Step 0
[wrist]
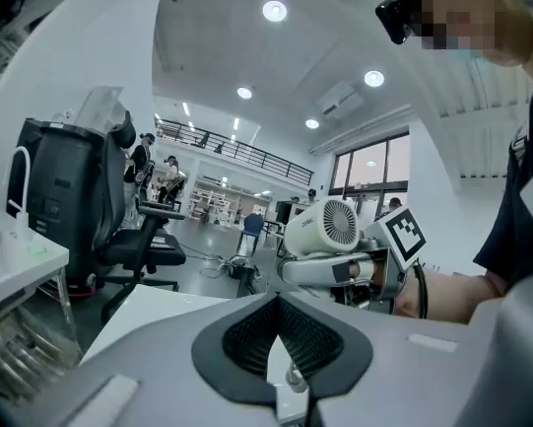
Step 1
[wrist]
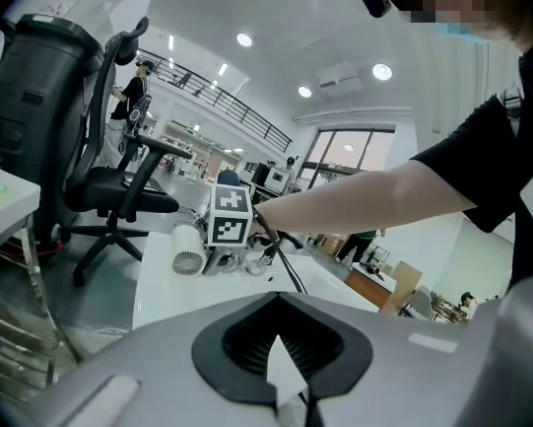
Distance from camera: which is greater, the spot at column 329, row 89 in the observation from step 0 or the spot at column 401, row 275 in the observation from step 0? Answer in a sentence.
My answer is the spot at column 329, row 89 in the observation from step 0.

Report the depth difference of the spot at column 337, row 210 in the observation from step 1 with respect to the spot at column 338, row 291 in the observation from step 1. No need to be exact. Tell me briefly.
Something like -0.3 m.

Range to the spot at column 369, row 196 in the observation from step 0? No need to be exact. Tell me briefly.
About 4.2 m from the camera.

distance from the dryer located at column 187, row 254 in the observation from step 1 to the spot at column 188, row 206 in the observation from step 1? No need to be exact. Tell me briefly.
Roughly 2.2 m.

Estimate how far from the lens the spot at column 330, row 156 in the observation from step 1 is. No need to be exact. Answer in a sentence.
Its depth is about 5.2 m.

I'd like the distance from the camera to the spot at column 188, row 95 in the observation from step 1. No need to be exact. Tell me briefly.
Around 3.9 m.

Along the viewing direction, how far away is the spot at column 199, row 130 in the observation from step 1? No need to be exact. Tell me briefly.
About 4.8 m from the camera.

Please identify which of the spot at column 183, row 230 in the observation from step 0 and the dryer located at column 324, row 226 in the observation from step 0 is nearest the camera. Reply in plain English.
The dryer located at column 324, row 226 in the observation from step 0, it seems.

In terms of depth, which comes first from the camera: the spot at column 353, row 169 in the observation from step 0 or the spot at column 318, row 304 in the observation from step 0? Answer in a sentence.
That's the spot at column 318, row 304 in the observation from step 0.

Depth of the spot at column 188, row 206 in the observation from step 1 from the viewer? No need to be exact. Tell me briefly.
About 2.2 m from the camera.

